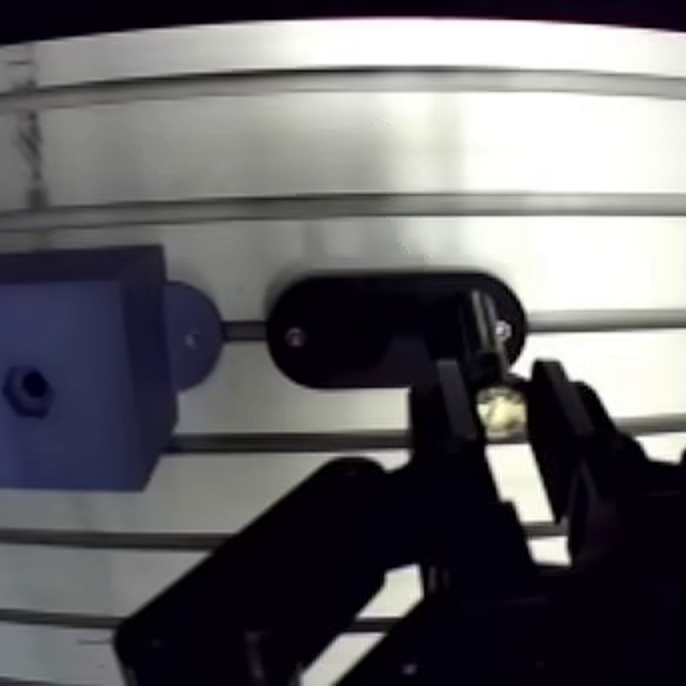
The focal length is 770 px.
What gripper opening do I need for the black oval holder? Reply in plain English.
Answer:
1.8 inches
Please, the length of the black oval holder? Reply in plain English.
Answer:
4.1 inches or so.
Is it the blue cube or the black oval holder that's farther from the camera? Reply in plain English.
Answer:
The farther one is the black oval holder.
